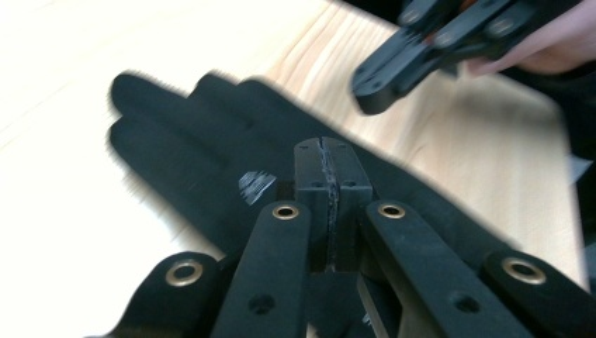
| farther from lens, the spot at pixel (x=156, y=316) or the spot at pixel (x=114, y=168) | The spot at pixel (x=114, y=168) |
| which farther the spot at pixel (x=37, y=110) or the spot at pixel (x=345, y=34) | The spot at pixel (x=345, y=34) |
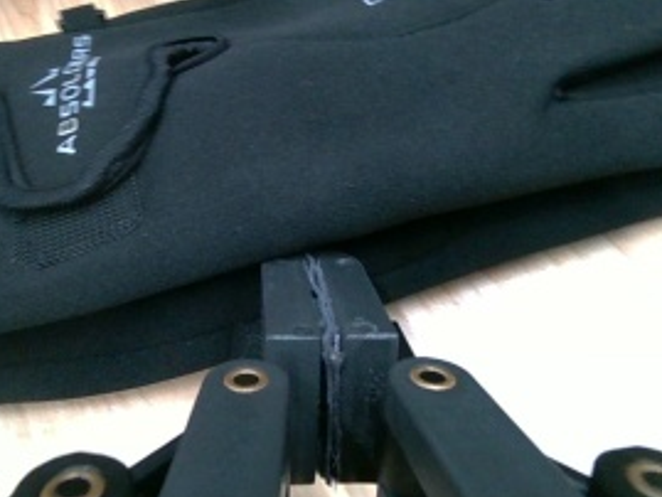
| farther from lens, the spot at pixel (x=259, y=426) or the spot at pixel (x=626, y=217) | The spot at pixel (x=626, y=217) |
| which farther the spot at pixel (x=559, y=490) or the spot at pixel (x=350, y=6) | The spot at pixel (x=350, y=6) |
